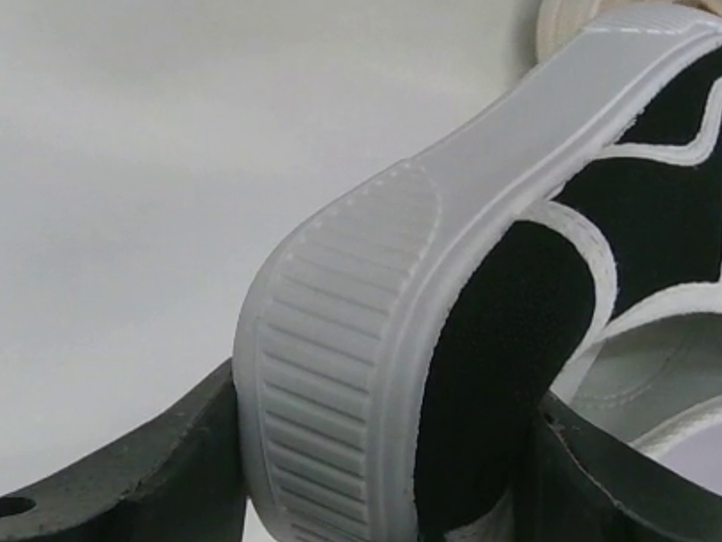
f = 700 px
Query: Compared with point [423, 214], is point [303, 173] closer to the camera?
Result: No
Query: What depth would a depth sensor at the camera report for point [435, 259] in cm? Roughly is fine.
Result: 11
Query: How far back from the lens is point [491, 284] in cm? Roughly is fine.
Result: 11
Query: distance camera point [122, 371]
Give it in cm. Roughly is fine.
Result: 41
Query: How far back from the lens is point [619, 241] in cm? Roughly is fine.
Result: 13
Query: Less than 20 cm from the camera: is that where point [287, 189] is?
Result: No
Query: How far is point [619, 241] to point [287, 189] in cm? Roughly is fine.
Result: 33
